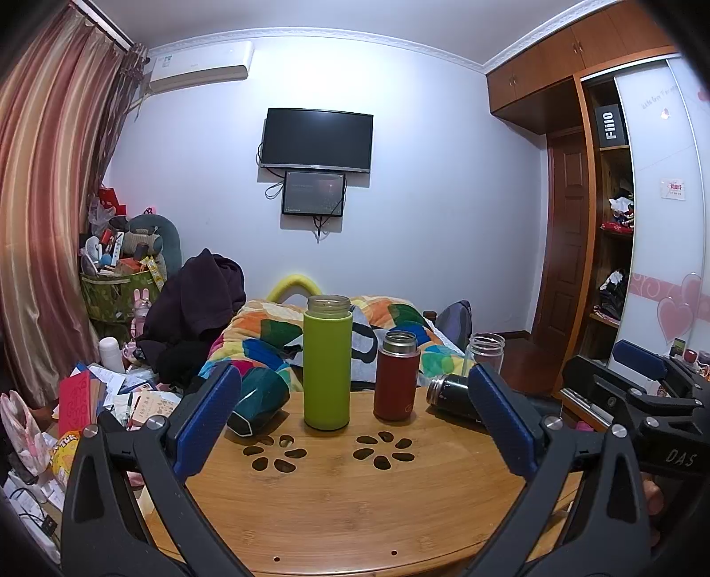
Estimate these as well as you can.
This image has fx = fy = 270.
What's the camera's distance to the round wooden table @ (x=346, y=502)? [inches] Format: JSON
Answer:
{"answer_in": 8.3}
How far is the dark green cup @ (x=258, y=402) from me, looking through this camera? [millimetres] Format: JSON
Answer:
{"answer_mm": 304}
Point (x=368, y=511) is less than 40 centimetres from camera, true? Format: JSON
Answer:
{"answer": true}
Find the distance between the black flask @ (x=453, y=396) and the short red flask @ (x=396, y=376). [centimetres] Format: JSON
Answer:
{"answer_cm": 9.4}
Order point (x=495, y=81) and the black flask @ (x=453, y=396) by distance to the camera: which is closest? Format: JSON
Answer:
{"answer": "black flask @ (x=453, y=396)"}
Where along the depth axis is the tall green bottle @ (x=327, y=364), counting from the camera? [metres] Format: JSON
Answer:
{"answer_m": 0.324}
